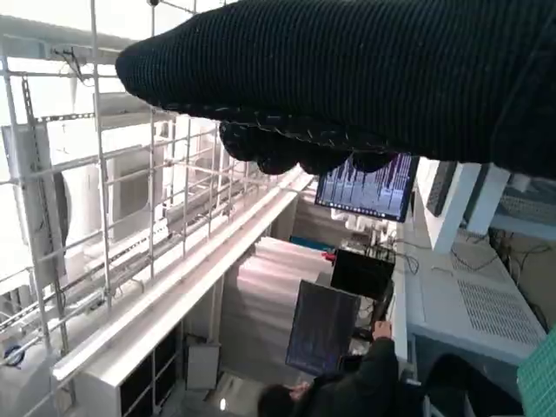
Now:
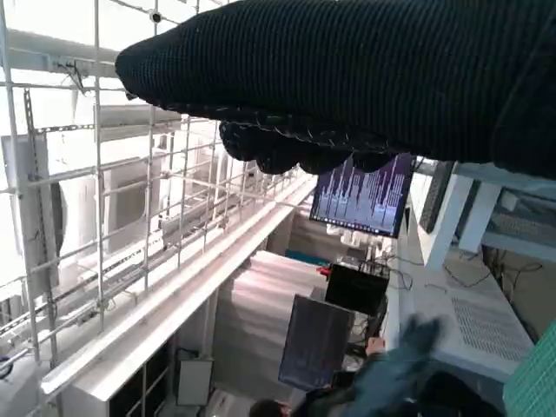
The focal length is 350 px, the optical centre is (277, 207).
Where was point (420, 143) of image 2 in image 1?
on the gripper
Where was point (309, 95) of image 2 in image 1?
on the gripper
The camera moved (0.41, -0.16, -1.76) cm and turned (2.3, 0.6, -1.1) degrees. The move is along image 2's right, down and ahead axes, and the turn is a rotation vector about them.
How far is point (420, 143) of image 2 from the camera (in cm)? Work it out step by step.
In image 1: it moves with the camera, so can't triangulate
Estimated depth ≈ 5.9 cm
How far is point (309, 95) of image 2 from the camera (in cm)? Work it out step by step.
In image 1: it moves with the camera, so can't triangulate
Estimated depth ≈ 6.2 cm
